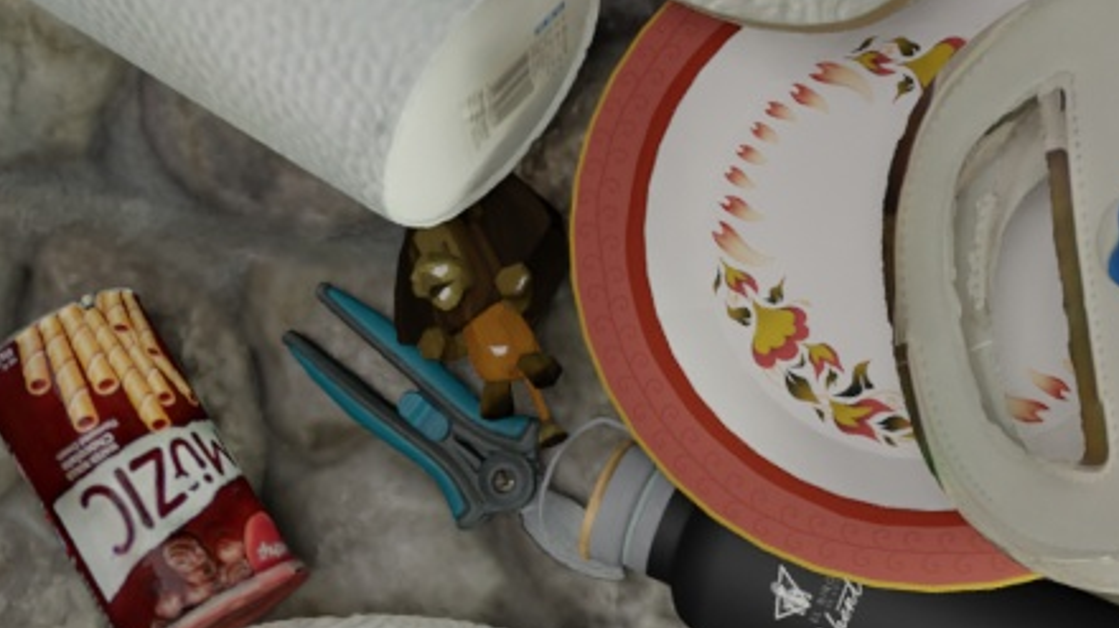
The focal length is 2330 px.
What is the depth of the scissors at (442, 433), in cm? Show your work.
Edges: (283, 340), (551, 516)
True size parallel to the image plane ≈ 11.2 cm
Apparent size = √((551 - 283)² + (516 - 340)²) = 321 px
Depth = focal length · true size / apparent size = 2330 · 11.2 / 321 = 81.3 cm
